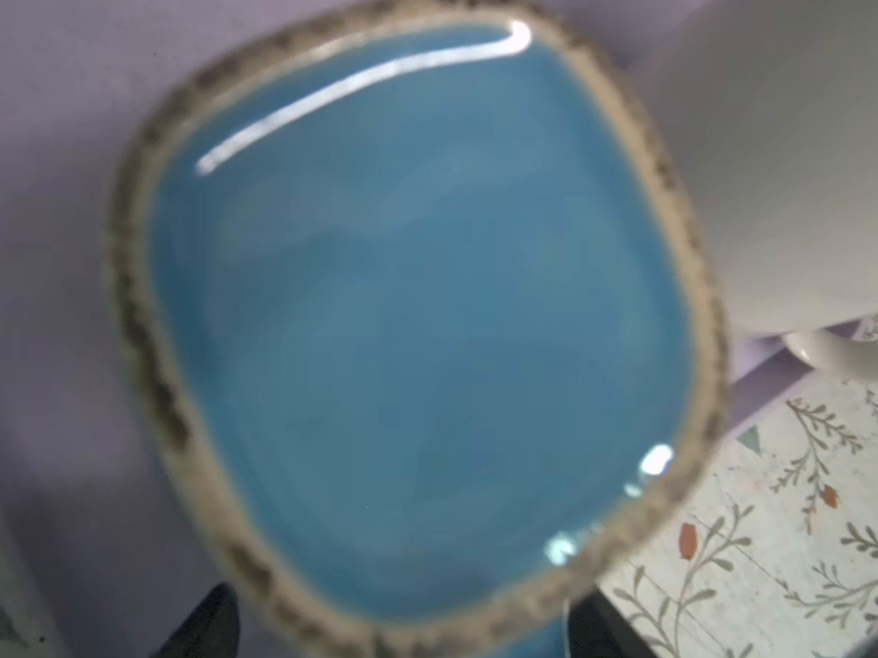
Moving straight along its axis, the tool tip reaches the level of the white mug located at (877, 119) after 2.1cm.
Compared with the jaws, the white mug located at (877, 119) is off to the right.
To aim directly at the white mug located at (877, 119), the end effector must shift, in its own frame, up.
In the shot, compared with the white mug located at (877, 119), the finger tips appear lower.
